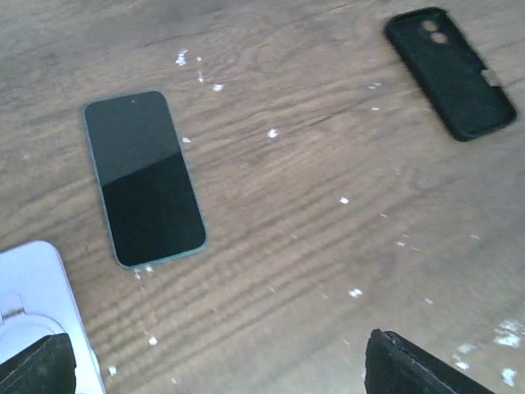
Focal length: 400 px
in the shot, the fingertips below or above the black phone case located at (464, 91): below
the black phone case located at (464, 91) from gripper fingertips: 16.3in
